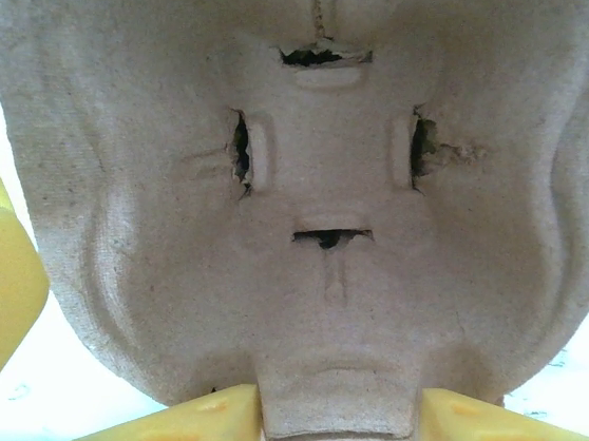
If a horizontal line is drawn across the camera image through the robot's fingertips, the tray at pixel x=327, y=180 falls above it.
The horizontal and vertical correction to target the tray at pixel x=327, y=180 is 4 mm to the left and 41 mm up.
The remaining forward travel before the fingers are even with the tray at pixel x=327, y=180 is 41 mm.
